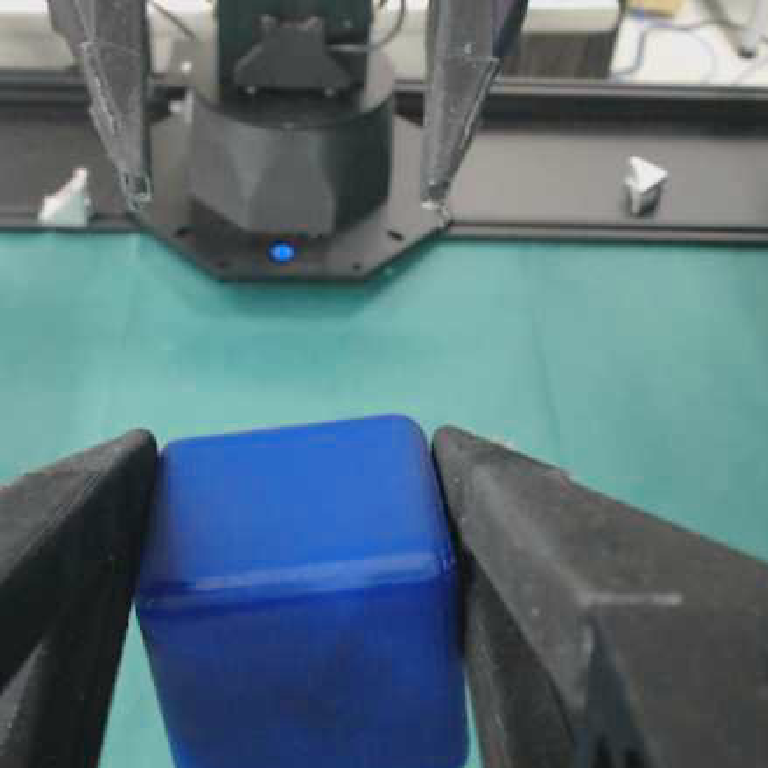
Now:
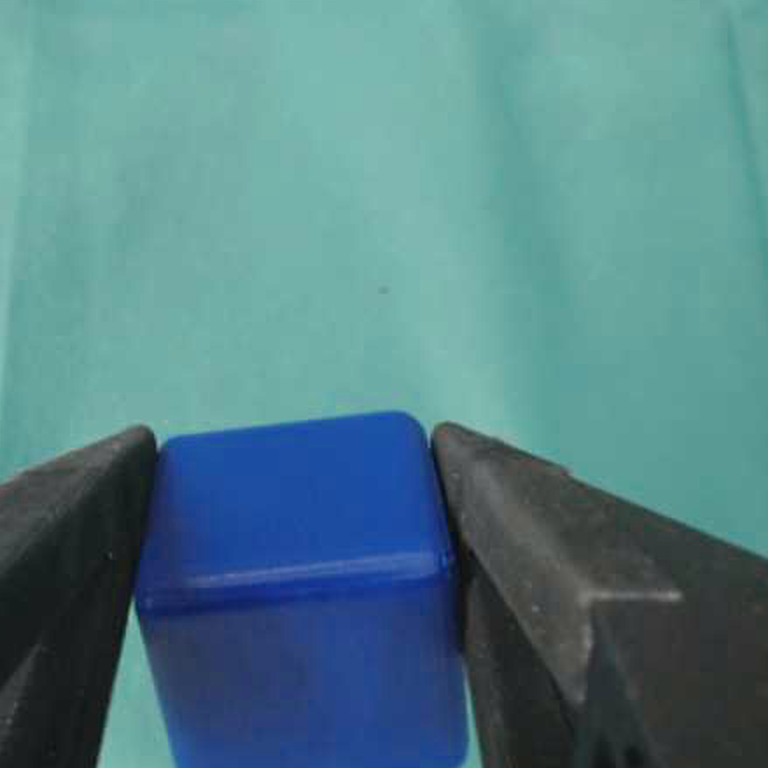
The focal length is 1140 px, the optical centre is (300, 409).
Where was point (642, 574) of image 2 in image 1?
on the gripper
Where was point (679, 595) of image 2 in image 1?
on the gripper
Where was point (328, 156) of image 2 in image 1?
hidden
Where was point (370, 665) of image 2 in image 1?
moved
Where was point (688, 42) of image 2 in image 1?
hidden
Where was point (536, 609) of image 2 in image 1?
on the gripper
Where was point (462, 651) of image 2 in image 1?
on the gripper
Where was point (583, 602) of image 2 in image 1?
on the gripper
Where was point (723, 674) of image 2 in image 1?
on the gripper
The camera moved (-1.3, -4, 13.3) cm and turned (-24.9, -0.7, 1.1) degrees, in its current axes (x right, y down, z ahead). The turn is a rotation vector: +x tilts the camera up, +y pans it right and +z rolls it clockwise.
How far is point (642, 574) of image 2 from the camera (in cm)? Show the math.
In image 1: it moves with the camera, so can't triangulate
Depth ≈ 9.4 cm
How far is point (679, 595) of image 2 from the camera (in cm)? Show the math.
In image 1: it moves with the camera, so can't triangulate
Depth ≈ 8.9 cm
